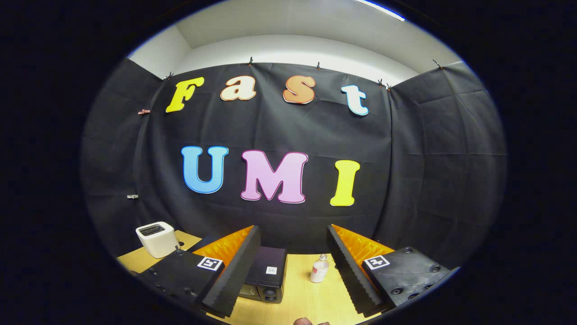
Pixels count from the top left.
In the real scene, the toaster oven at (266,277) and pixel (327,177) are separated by 648 millimetres, point to point.
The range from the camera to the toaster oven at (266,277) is 286 millimetres.
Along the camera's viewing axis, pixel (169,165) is 712 millimetres out.
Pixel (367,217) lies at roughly 832 millimetres from the camera.
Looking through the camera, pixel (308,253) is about 792 millimetres away.
